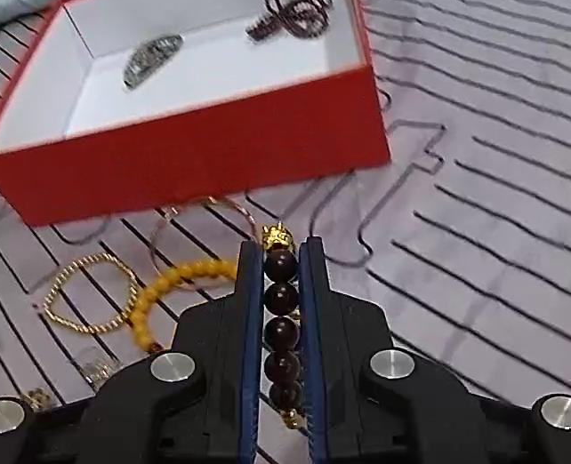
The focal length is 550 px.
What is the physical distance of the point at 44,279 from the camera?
30.5 centimetres

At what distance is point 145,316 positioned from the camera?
270mm

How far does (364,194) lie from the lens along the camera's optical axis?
0.918 feet

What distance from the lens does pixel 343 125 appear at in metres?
0.261

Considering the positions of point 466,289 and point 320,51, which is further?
point 320,51

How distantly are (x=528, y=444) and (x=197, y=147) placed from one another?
0.226 meters

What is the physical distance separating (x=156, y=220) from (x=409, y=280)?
146 mm

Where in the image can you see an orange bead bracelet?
(182, 292)

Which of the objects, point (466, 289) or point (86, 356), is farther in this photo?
point (86, 356)

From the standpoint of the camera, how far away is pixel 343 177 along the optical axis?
0.289 meters

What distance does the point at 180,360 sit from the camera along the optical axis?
83 mm

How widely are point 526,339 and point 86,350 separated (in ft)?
0.686

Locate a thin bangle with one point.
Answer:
(205, 229)

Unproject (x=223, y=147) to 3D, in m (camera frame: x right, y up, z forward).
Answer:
(-0.031, 0.042, 0.270)

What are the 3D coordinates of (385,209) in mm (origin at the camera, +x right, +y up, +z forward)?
(50, 11, 271)

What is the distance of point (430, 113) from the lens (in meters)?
0.297

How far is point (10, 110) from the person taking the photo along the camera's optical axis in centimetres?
31.7

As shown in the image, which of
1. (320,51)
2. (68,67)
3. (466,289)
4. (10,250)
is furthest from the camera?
(68,67)

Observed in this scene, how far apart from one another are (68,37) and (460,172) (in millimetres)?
316

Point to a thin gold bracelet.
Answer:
(89,293)
